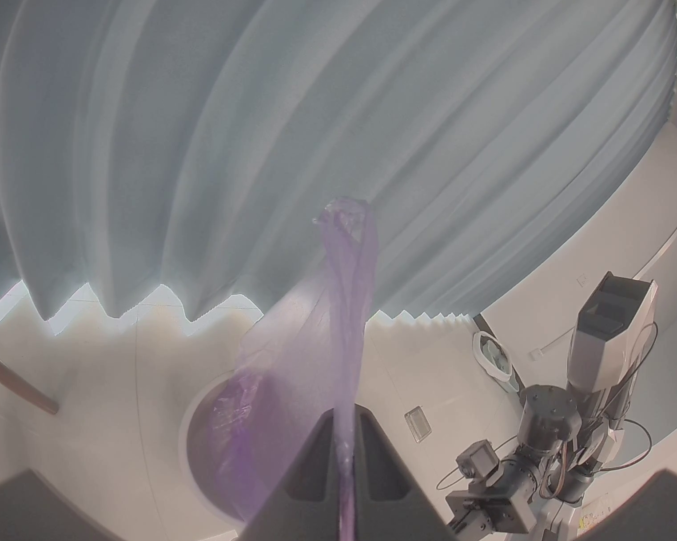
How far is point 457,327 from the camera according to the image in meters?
1.460

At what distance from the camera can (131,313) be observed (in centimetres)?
41.9

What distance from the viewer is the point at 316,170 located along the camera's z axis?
38.7 cm

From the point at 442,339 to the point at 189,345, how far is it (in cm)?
122.8

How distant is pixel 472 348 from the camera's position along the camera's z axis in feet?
4.524

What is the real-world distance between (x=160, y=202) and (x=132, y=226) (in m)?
0.058

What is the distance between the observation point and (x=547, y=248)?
1.154m

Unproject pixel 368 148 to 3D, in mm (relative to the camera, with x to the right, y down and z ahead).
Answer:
(50, -210, 369)

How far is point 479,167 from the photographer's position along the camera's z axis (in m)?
0.460

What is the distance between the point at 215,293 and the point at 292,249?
20.8cm

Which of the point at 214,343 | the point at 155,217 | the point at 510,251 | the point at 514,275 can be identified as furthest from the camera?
the point at 514,275

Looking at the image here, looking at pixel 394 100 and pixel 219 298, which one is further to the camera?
pixel 219 298

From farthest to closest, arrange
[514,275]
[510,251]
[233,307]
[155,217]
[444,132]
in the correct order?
1. [514,275]
2. [510,251]
3. [233,307]
4. [444,132]
5. [155,217]

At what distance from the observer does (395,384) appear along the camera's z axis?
2.489ft

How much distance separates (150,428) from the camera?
29.8 centimetres

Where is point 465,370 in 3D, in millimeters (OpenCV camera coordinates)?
(730, 562, 1129)

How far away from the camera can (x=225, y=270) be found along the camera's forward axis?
17.89 inches

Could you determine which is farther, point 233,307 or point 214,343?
point 233,307

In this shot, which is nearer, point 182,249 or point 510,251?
point 182,249

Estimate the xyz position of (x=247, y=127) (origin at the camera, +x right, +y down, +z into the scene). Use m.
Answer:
(-0.116, -0.185, 0.260)

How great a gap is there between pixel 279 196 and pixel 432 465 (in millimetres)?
909

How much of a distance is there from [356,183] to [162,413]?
1.910 ft

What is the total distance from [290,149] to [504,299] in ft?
6.119
